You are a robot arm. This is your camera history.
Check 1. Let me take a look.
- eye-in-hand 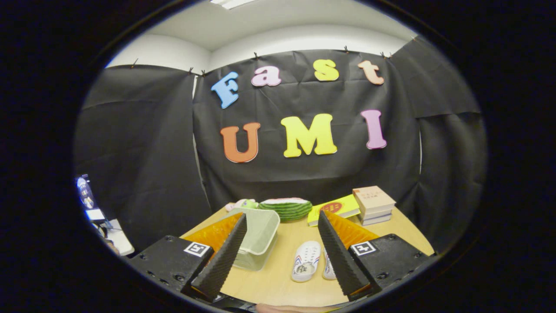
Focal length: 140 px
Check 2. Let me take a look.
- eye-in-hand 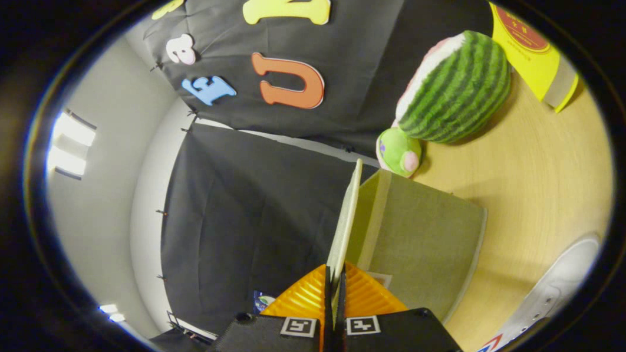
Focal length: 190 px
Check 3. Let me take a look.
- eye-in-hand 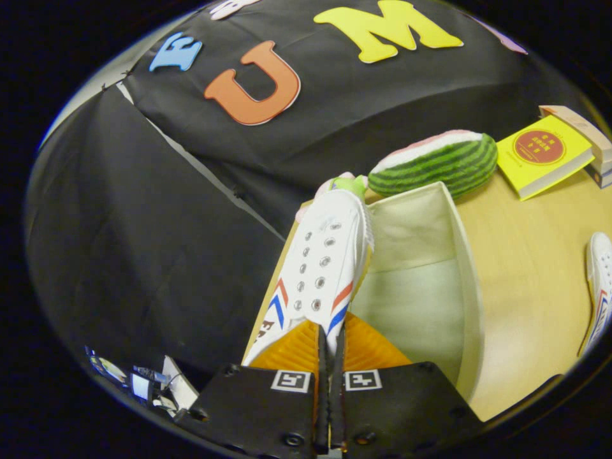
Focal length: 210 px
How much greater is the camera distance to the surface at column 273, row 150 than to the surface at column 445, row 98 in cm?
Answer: 31.7
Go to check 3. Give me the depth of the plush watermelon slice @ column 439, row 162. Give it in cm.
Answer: 27.1
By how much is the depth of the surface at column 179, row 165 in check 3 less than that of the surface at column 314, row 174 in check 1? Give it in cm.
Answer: 22.7
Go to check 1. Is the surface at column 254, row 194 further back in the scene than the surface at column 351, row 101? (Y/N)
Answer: Y.
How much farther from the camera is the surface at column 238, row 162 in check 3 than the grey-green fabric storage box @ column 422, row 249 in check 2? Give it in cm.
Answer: 59.7
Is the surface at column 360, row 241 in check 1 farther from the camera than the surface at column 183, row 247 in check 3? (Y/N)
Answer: N.
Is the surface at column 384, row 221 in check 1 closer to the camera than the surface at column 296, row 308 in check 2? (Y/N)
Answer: N.
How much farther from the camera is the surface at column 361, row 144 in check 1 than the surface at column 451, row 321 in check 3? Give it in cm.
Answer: 65.7
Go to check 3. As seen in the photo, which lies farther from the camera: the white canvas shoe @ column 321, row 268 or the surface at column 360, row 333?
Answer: white canvas shoe @ column 321, row 268
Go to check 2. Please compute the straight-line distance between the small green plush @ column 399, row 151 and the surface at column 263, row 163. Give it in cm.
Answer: 83.5
